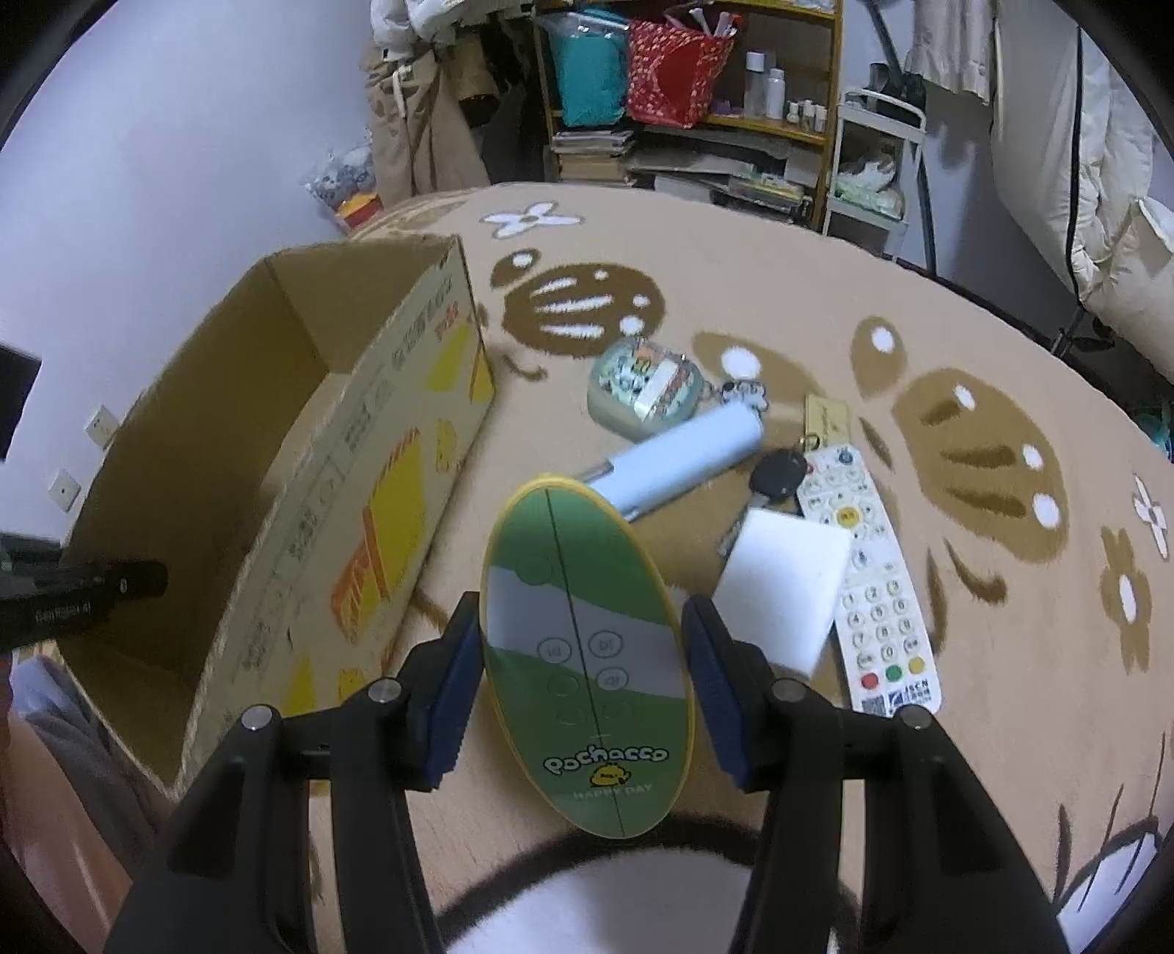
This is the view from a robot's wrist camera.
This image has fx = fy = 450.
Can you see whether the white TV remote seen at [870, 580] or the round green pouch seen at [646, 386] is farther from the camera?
The round green pouch is farther.

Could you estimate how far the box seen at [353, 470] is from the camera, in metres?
Somewhere near 0.140 m.

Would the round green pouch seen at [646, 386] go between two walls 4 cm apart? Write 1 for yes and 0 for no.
0

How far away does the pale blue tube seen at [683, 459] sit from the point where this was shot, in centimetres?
I'd estimate 20.7 cm.

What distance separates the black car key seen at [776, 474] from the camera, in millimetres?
Close to 213 mm.

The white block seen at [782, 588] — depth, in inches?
6.4 in from the camera.

